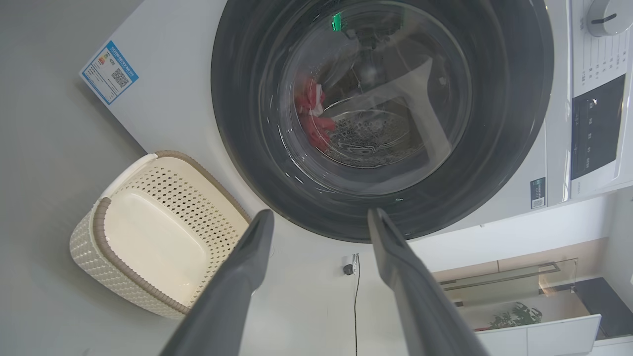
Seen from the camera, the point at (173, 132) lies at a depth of 15.7 inches.
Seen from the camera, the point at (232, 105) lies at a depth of 13.6 inches.
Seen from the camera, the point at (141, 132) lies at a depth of 15.7 inches.
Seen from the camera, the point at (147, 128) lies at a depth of 15.5 inches.
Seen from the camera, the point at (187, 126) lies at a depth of 15.4 inches.
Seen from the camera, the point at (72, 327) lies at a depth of 12.4 inches.
